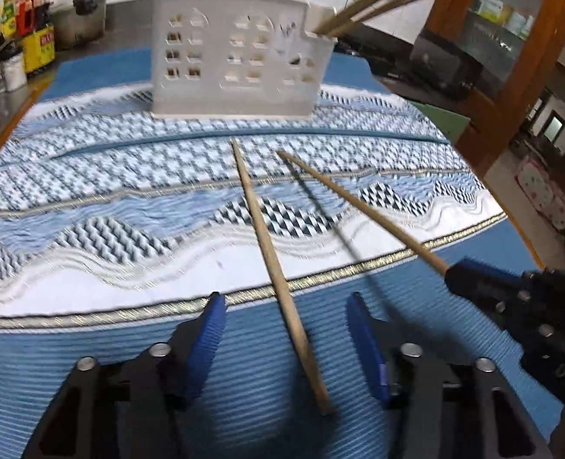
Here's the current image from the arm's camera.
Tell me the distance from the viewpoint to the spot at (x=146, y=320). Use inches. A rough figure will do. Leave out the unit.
5
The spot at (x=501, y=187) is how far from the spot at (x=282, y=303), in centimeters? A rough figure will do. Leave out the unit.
350
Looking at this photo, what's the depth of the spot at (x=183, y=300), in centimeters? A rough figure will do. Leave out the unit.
15
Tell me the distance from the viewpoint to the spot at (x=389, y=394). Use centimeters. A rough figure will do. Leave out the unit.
6
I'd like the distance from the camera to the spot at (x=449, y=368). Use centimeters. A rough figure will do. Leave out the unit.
6
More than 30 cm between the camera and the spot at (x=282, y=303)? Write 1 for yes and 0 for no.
0
